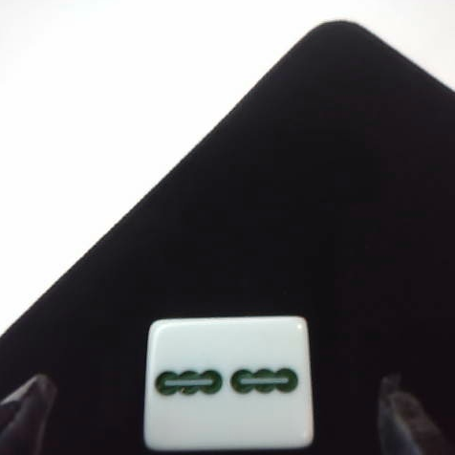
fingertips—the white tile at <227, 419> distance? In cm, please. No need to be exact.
2
